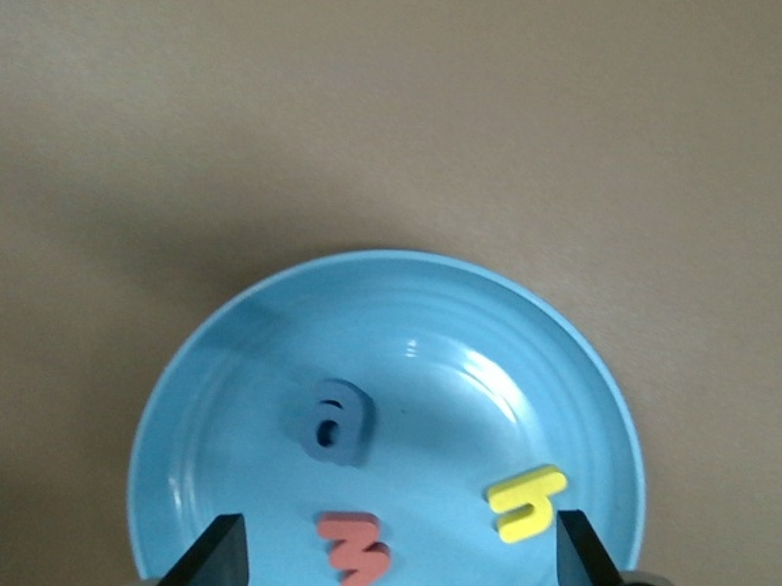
tool tip to the blue letter at pixel 330,421 along axis	50 millimetres.
Cam-frame fingertip up/down to face the blue letter at pixel 330,421	Up.
the blue letter at pixel 330,421 lateral displacement from the jaws	Left: 32 millimetres.
